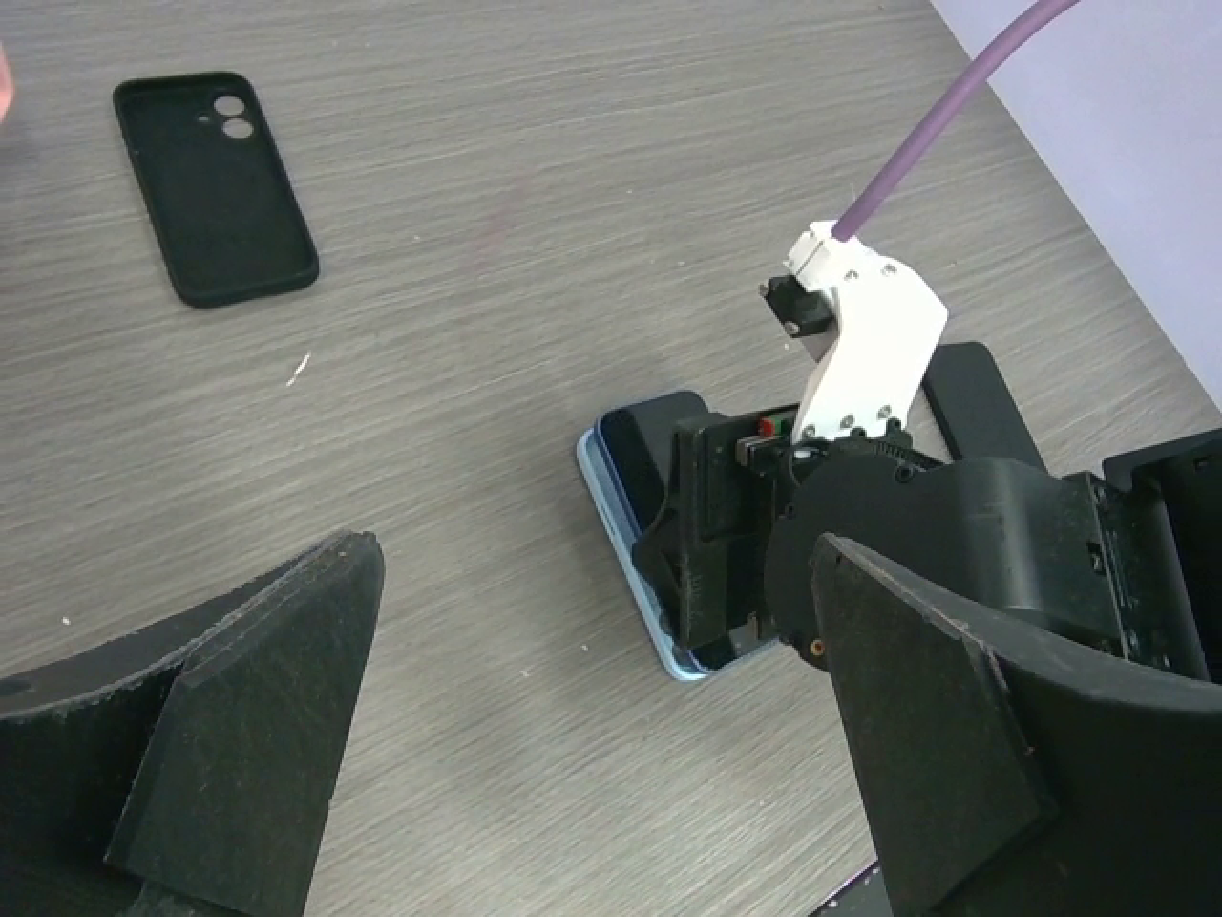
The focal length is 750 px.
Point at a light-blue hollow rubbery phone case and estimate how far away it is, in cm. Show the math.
Location: (600, 476)
Edges: (581, 440), (692, 681)
Apparent span = √((692 - 581)² + (681 - 440)²) = 265 px
True span ≈ 14.4 cm
Depth = focal length · true span / apparent span = 750 · 14.4 / 265 = 40.8 cm
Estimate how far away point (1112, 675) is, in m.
0.079
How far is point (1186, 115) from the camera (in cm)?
60.3
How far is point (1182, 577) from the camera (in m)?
0.187
